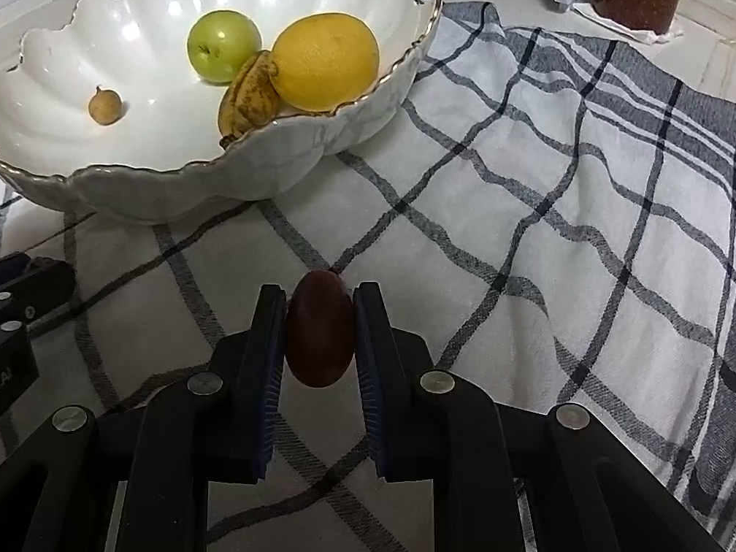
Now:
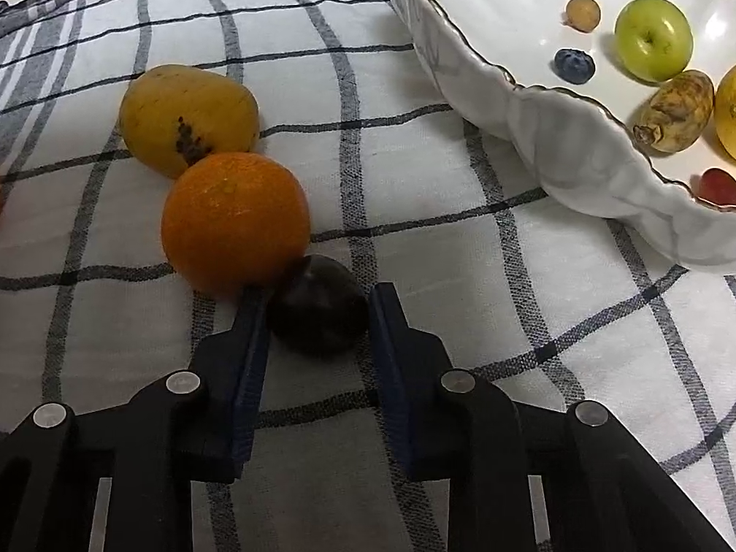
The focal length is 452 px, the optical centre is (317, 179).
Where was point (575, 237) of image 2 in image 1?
[116, 230]
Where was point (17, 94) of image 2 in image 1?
out of view
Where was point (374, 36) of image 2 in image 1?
hidden
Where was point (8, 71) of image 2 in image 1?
out of view
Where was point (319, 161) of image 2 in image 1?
out of view
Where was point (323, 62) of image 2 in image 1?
hidden
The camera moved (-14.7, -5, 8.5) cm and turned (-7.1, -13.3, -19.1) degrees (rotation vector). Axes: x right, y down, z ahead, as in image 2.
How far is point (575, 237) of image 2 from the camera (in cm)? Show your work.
Match in image 1: (116, 230)
Lens distortion: too large to triangulate
Depth ≈ 14.8 cm
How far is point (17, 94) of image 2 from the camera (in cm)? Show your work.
Match in image 1: out of view, so can't triangulate
Depth ≈ 22.9 cm
